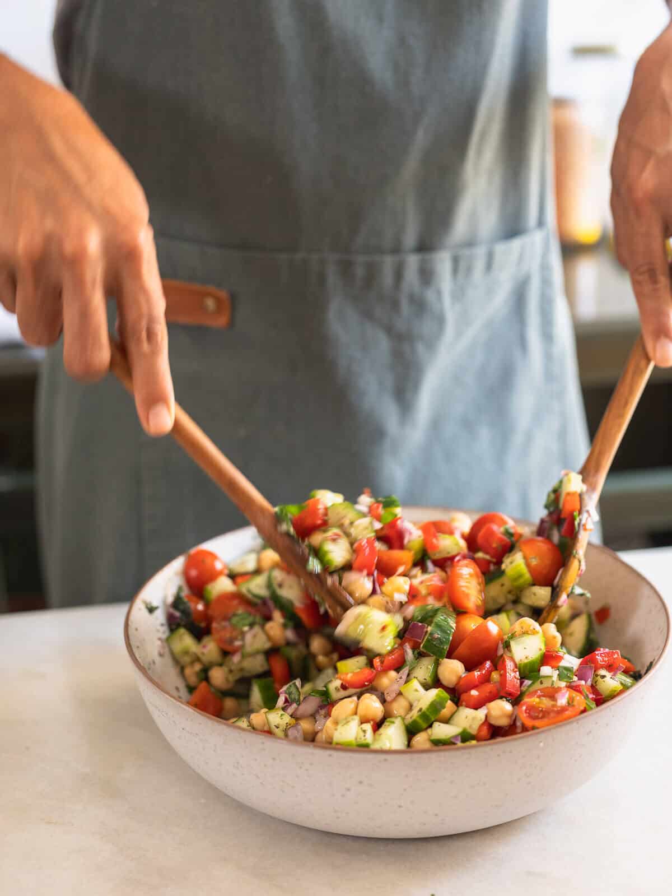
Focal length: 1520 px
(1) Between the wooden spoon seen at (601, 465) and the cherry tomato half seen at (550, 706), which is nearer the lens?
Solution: the cherry tomato half
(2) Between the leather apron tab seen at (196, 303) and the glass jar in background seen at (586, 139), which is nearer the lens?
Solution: the leather apron tab
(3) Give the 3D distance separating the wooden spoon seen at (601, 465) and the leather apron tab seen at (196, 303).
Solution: 0.305 m
